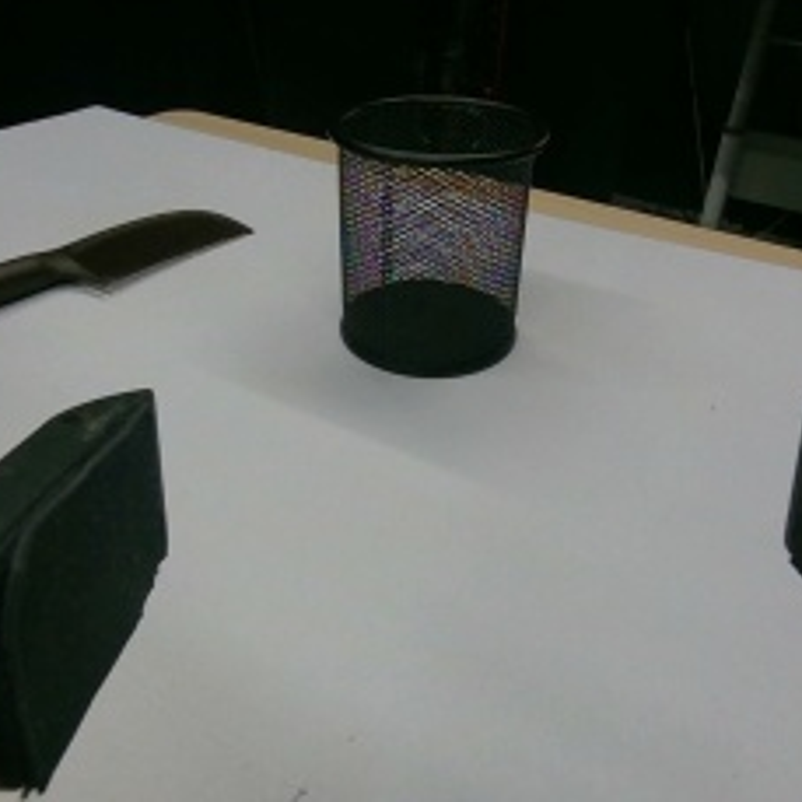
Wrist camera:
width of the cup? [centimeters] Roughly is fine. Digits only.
8
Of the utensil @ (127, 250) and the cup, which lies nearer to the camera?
cup
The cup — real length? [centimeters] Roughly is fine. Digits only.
13
